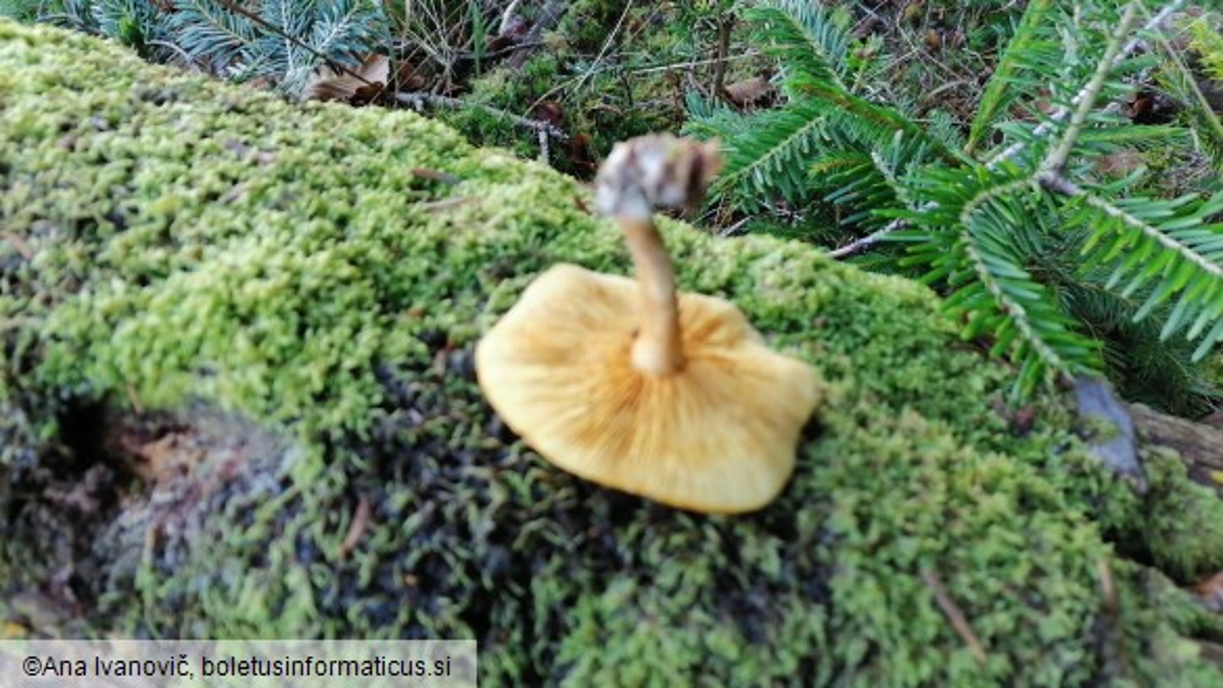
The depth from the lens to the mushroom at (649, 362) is 7.4 in.
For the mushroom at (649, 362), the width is 2.3 in.
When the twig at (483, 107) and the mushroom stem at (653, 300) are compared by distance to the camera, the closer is the mushroom stem.
